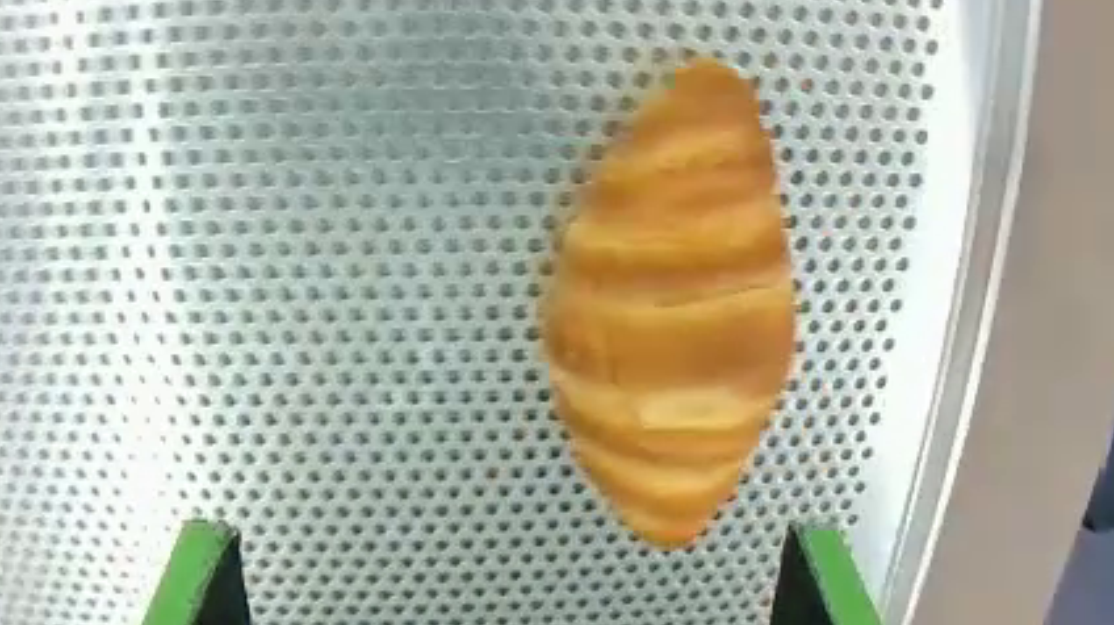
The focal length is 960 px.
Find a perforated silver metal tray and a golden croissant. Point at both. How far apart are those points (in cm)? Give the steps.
Perforated silver metal tray: at (166, 158), depth ≈ 26.2 cm
Golden croissant: at (668, 308), depth ≈ 23.8 cm
Difference in the image plane ≈ 14.5 cm
Depth difference = 26.2 − 23.8 = 2.4 cm
Straight-line distance = √(difference in the image plane² + depth difference²) = √(14.5² + 2.4²) = 14.7 cm
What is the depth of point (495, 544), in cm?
31.3
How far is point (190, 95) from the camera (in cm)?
25.4
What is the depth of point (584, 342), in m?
0.25
